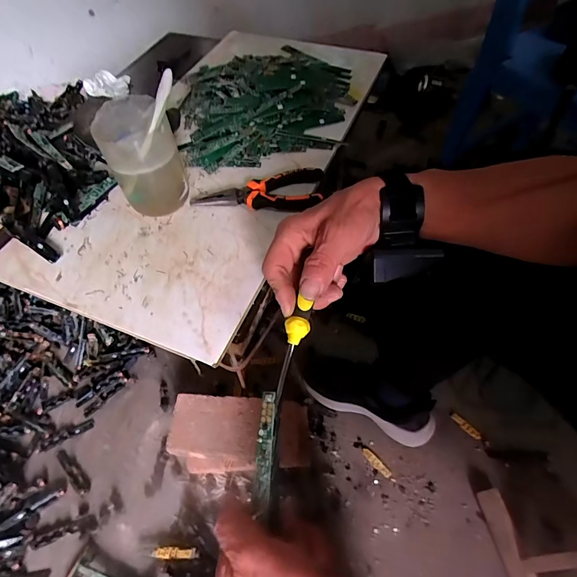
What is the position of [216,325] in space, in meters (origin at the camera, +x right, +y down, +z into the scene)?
(-0.069, 0.036, 0.369)

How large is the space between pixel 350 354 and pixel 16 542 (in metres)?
0.658

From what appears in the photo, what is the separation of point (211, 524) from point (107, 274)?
0.484 meters

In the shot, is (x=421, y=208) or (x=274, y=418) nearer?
(x=274, y=418)

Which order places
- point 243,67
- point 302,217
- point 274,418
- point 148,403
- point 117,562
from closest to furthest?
1. point 274,418
2. point 302,217
3. point 243,67
4. point 117,562
5. point 148,403

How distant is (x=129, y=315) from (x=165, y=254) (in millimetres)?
81

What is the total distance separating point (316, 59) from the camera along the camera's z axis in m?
0.624

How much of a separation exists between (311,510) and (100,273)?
20.57 inches

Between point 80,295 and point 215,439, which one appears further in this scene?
point 215,439

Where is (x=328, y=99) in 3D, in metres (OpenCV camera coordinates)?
(0.057, -0.269, 0.545)

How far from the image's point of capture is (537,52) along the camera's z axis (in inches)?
23.59

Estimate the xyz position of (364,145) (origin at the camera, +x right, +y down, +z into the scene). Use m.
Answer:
(0.206, -0.386, 1.035)

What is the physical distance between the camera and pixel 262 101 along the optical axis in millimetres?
522

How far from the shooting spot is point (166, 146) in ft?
1.300

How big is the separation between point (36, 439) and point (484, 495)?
81.5 cm

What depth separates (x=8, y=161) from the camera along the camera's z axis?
0.457 metres

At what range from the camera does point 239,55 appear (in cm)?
64.4

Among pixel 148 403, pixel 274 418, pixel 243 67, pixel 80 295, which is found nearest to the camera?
pixel 274 418

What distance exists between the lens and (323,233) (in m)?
0.312

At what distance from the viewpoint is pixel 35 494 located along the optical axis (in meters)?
0.679

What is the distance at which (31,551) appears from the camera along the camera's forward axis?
0.631m

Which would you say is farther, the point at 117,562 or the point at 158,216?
the point at 117,562

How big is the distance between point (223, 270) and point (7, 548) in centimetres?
62.6
